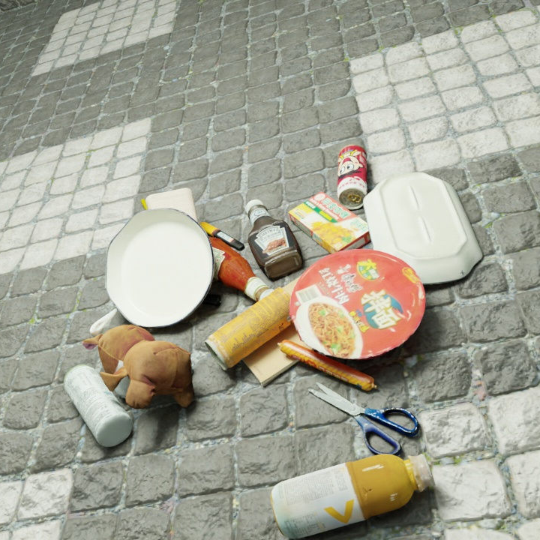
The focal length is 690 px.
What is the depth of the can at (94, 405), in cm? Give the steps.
Edges: (74, 366), (122, 442)
Physical size ≈ 13.8 cm
Size in the image = √((122 − 74)² + (442 − 366)²) = 90 px
Depth = focal length × physical size / size in the image = 690 × 13.8 / 90 = 105.8 cm
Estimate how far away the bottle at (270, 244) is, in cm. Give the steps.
Edges: (251, 200), (288, 275)
Physical size ≈ 14.9 cm
Size in the image = √((288 − 251)² + (275 − 200)²) = 84 px
Depth = focal length × physical size / size in the image = 690 × 14.9 / 84 = 122.4 cm
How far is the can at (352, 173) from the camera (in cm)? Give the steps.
Edges: (354, 144), (351, 210)
Physical size ≈ 12.0 cm
Size in the image = √((354 − 351)² + (210 − 144)²) = 66 px
Depth = focal length × physical size / size in the image = 690 × 12.0 / 66 = 125.5 cm
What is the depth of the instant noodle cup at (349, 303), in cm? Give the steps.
Edges: (289, 303), (425, 303)
Physical size ≈ 19.9 cm
Size in the image = 425 − 289 = 136 px
Depth = focal length × physical size / size in the image = 690 × 19.9 / 136 = 101.0 cm
